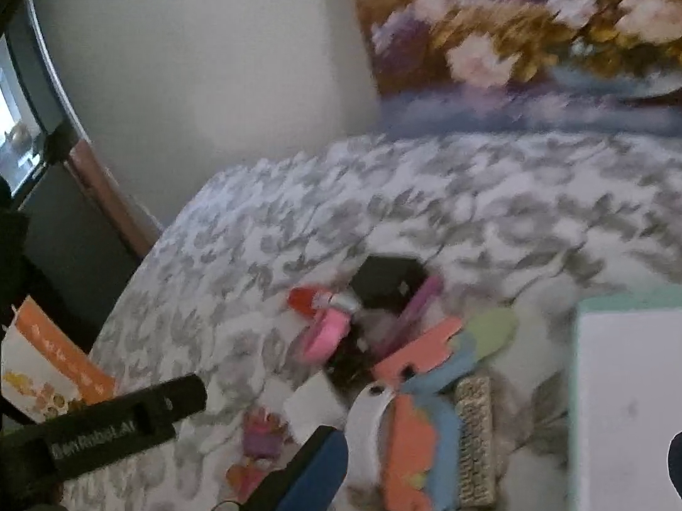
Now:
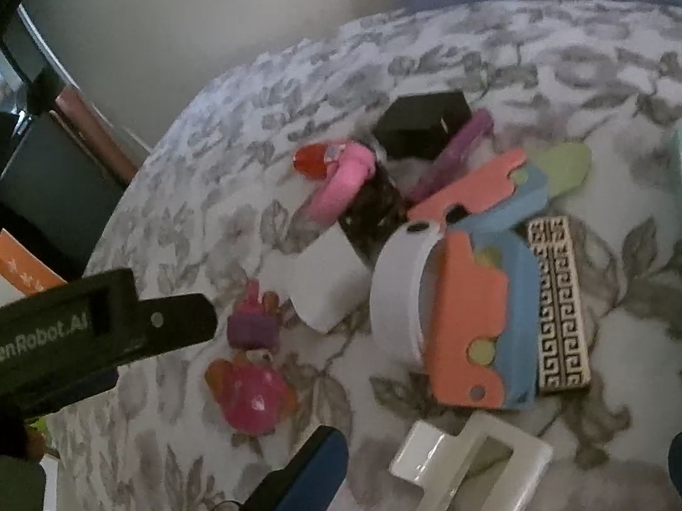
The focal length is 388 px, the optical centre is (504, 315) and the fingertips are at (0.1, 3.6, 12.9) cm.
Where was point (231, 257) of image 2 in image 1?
[238, 373]
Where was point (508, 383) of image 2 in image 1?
[433, 501]
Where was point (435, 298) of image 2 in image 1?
[389, 439]
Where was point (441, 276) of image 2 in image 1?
[393, 425]
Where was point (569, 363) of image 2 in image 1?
[479, 489]
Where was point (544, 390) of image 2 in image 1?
[463, 506]
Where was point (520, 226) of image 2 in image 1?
[450, 387]
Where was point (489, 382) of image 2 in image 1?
[421, 500]
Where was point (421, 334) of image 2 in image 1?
[379, 464]
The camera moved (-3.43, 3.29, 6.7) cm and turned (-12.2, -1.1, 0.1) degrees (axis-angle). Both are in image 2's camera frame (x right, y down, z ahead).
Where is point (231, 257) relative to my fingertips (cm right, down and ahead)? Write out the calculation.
Same point in image 1: (238, 373)
Lens distortion: too large to triangulate
Estimated depth ~ 23.2 cm
Right of the camera ~ -20.2 cm
Down from the camera ~ -4.3 cm
From the fingertips = (right, down, depth) - fingertips = (-20.2, -4.3, 23.2) - (0.1, 3.6, 12.9) = (-20.3, -7.9, 10.3) cm
Between the fingers? no
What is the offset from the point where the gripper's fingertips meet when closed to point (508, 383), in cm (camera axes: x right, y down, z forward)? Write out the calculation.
Same point in image 1: (433, 501)
Lens distortion: too large to triangulate
Estimated depth ~ 13.6 cm
Right of the camera = (x - centre x) * depth / focal length = (508 - 504) * 13.6 / 388 = 0.1 cm
Down from the camera = (y - centre y) * depth / focal length = (383 - 315) * 13.6 / 388 = 2.4 cm
From the fingertips = (right, down, depth) - fingertips = (0.1, 2.4, 13.6) - (0.1, 3.6, 12.9) = (0.0, -1.2, 0.7) cm
Between the fingers? maybe
